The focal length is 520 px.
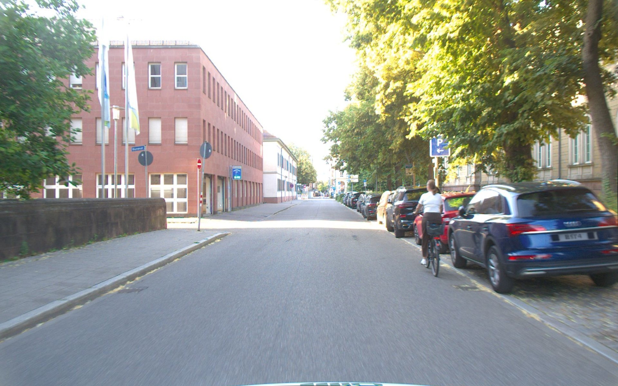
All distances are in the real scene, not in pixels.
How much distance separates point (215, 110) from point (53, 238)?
74.9ft

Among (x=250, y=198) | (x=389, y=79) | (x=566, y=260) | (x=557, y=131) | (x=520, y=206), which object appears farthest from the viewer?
(x=250, y=198)

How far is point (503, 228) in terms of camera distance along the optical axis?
817 cm

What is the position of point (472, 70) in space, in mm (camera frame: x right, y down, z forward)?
(5624, -4067, 18512)

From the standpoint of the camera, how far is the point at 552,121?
17.9 meters

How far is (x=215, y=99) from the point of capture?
112 ft

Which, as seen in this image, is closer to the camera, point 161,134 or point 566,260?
point 566,260

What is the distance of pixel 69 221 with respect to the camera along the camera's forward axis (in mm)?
12897

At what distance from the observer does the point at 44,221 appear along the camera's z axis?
1166 cm

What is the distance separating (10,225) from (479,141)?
14720mm

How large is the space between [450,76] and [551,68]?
5831mm

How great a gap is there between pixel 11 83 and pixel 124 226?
7.05 metres

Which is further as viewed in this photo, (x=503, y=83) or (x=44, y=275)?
(x=503, y=83)

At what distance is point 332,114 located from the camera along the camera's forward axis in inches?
1878

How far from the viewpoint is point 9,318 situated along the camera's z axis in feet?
21.2

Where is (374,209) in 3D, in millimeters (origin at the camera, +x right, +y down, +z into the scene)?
(3595, 1109, 31004)

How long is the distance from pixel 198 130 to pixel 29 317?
935 inches

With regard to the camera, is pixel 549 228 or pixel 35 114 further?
pixel 35 114

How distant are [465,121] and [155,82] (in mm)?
22988

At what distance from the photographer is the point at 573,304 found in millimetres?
7182

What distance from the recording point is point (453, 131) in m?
19.3

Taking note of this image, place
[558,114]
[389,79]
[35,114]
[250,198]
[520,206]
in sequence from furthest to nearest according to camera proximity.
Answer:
[250,198] > [389,79] > [558,114] > [35,114] > [520,206]

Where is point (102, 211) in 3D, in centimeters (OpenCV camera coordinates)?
(-604, 59, 1485)
